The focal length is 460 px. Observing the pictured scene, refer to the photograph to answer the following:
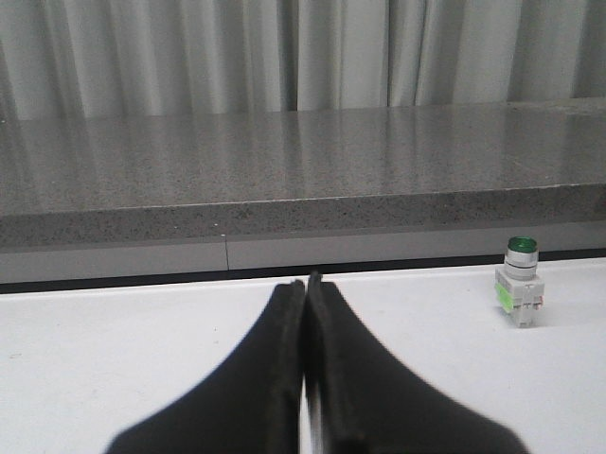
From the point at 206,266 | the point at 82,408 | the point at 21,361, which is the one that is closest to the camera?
the point at 82,408

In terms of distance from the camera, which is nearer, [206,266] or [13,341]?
[13,341]

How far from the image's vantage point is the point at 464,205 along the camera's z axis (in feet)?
1.690

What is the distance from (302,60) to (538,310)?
2.491 ft

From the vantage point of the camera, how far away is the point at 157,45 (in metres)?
1.012

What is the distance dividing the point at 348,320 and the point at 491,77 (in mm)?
1145

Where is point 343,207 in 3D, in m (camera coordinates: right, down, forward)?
(0.044, 0.002, 0.517)

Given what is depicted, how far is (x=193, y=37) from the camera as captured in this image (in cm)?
103.0

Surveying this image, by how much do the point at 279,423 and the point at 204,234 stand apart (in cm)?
47.4

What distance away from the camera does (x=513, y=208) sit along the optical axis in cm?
51.9

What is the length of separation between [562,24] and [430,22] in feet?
1.076

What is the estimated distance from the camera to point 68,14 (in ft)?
3.197

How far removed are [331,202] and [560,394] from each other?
10.68 inches

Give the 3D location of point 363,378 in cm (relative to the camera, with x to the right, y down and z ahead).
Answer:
(0.9, 2.7, 7.4)

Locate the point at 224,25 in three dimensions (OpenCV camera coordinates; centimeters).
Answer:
(-17.0, -39.1, 100.7)

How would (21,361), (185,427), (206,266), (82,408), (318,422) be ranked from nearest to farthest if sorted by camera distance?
1. (185,427)
2. (318,422)
3. (82,408)
4. (21,361)
5. (206,266)

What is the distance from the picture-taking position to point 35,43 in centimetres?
102.4

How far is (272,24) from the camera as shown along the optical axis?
3.296ft

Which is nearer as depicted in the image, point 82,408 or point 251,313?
point 82,408

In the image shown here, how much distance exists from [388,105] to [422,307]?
717 millimetres

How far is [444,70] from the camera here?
3.610 ft

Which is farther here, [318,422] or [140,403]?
[140,403]

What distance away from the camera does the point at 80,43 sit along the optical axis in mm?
1003
